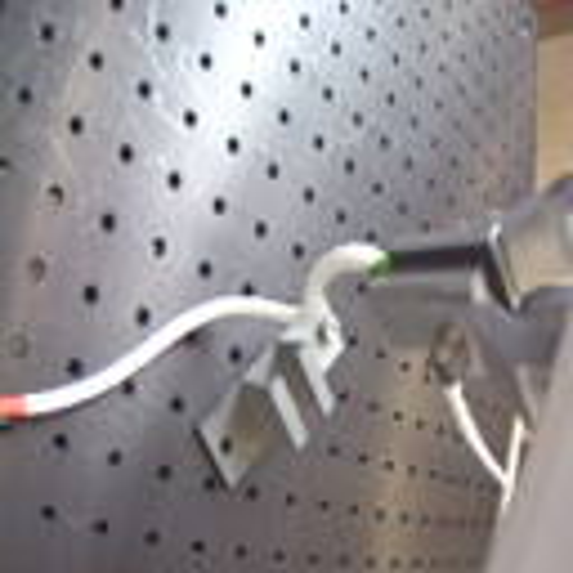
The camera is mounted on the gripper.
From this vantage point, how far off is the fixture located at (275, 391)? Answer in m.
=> 0.204 m
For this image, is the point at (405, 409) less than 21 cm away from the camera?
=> no
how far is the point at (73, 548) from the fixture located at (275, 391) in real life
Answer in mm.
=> 103 mm
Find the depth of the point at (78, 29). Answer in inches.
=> 7.0 in
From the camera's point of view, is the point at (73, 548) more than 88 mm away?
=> yes
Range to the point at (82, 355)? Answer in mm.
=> 181 mm
